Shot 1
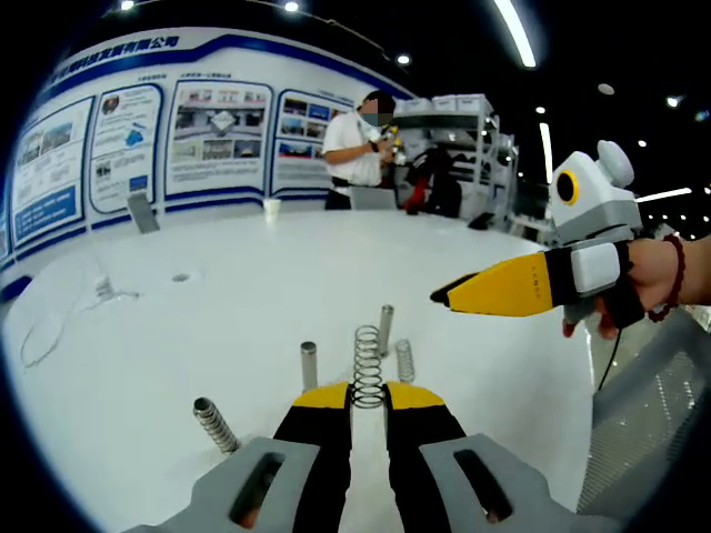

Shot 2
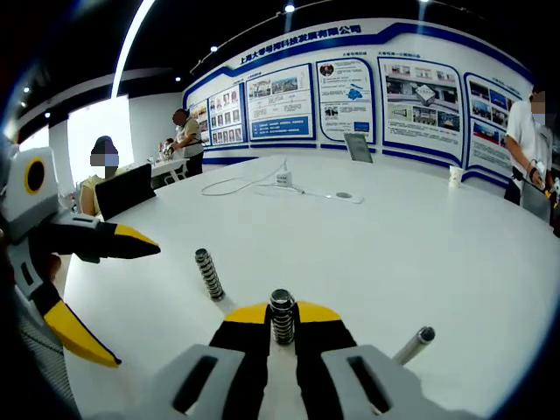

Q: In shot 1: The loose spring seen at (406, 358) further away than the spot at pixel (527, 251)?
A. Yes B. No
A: B
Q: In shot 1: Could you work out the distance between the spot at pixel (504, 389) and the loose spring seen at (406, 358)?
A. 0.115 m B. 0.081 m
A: A
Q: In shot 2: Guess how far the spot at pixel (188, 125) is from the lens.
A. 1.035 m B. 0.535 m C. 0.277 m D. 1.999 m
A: D
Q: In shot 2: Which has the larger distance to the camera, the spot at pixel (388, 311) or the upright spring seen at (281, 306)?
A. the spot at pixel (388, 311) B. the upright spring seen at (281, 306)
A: A
